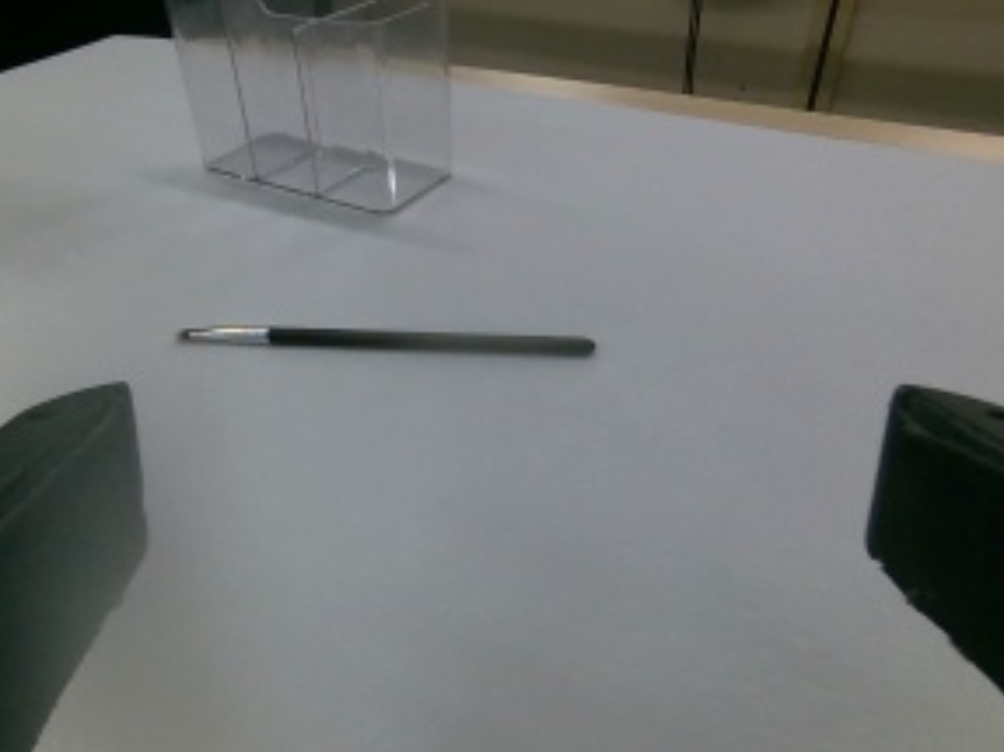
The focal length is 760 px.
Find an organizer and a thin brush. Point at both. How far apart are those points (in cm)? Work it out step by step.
Organizer: at (309, 82), depth ≈ 33.0 cm
Thin brush: at (386, 344), depth ≈ 27.0 cm
Difference across the image ≈ 12.1 cm
Depth difference = 33.0 − 27.0 = 6.0 cm
Distance = √(difference across the image² + depth difference²) = √(12.1² + 6.0²) = 13.5 cm
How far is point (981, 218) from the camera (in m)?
0.323
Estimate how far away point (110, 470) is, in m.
0.078
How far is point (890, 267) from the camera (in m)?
0.297
